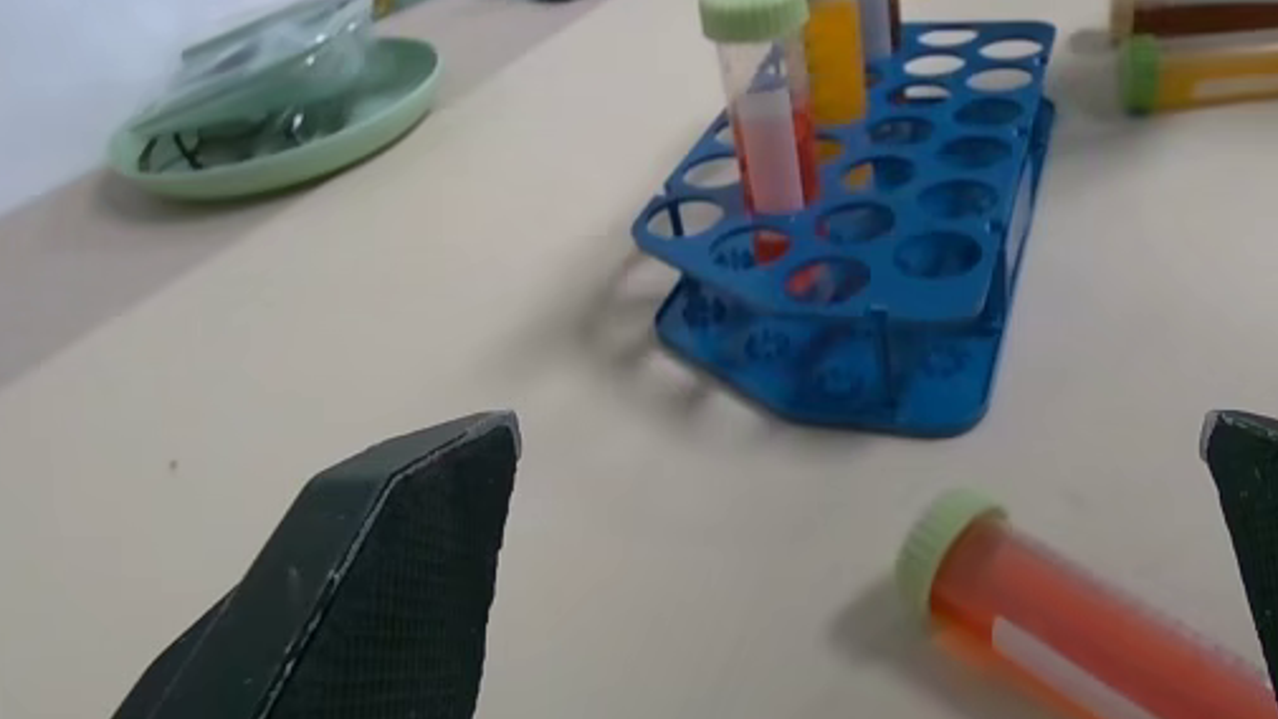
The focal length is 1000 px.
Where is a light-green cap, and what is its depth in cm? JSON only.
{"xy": [957, 507], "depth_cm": 24.8}
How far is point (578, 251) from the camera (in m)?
0.448
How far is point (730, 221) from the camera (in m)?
0.354
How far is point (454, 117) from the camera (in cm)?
61.3
